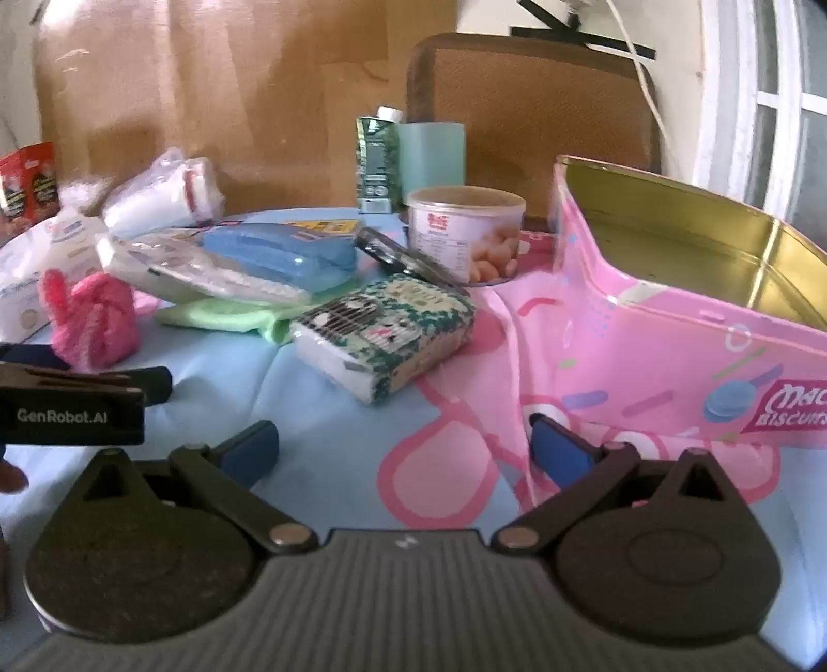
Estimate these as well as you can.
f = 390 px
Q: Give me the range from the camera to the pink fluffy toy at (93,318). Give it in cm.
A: Maybe 18.0 centimeters.
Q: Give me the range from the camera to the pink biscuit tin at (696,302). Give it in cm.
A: Maybe 10.6 centimeters.
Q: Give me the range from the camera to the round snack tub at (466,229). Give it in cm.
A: Maybe 23.5 centimeters.
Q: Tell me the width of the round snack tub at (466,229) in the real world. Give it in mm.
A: Maybe 74 millimeters.
